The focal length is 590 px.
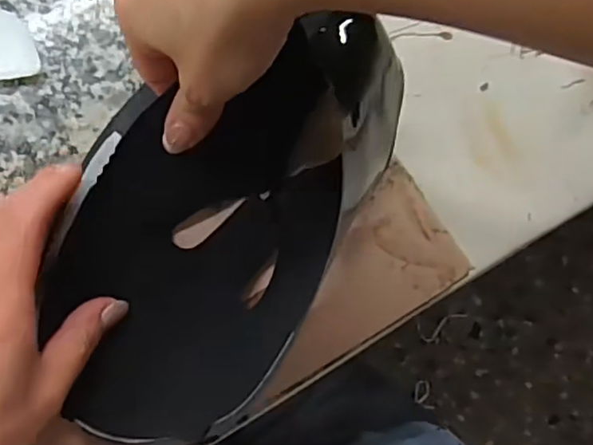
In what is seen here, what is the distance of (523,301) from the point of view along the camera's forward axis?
1161 mm

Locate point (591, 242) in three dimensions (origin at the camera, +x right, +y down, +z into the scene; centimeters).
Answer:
(51.7, 3.9, 119.1)

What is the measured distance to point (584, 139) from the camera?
15.68 inches

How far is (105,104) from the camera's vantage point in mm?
315

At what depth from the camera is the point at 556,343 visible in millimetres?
1146

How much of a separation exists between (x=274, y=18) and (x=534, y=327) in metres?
1.066

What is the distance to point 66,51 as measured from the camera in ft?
1.036

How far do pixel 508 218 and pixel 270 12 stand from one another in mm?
232

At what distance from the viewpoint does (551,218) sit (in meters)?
0.381

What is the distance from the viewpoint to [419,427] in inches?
17.54

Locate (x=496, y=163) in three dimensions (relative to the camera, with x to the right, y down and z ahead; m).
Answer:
(0.116, -0.034, 0.388)

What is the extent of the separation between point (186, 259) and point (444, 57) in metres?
0.200

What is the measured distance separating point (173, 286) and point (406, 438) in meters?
0.218

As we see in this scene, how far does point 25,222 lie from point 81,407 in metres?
0.102

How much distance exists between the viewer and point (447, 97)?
38.6cm

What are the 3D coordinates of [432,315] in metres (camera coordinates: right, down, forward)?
(0.231, 0.167, 1.110)

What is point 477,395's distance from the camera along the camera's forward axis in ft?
3.629

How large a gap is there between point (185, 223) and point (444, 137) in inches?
6.74
